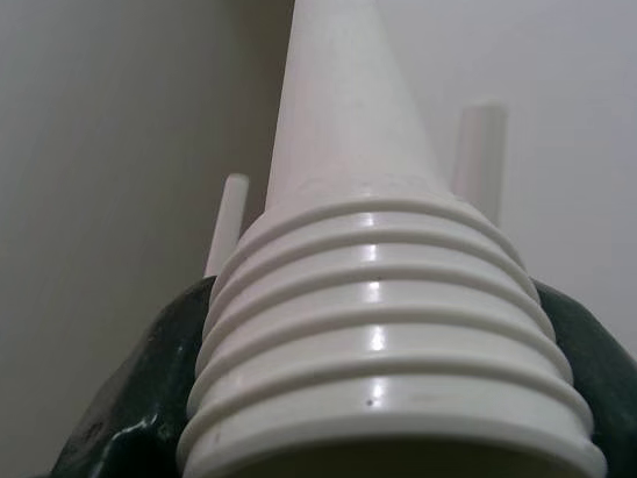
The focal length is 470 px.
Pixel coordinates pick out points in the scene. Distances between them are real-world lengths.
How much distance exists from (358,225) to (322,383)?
0.019 meters

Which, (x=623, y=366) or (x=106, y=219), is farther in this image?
(x=106, y=219)

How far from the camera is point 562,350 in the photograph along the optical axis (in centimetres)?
6.6

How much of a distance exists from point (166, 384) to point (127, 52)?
0.889 meters

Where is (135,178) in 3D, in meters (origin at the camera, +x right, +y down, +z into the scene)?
(-0.327, -0.108, 0.838)

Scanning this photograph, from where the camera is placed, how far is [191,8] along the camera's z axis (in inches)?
33.77

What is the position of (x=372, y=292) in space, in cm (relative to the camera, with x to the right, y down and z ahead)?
(0.6, 0.6, 5.4)

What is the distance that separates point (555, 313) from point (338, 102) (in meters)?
0.047

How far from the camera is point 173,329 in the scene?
0.222ft

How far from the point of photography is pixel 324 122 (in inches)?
3.00

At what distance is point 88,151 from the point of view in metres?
0.805

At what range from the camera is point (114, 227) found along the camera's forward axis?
0.827 metres

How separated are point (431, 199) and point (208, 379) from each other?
3.6cm

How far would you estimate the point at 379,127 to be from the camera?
0.076 m

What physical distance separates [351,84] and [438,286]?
4.4 centimetres

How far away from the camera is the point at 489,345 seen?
0.055 meters

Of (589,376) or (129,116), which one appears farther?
(129,116)

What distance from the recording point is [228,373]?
0.056 meters

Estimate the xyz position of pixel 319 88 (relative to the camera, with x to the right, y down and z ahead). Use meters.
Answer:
(0.000, -0.027, 0.084)

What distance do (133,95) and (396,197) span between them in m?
0.871
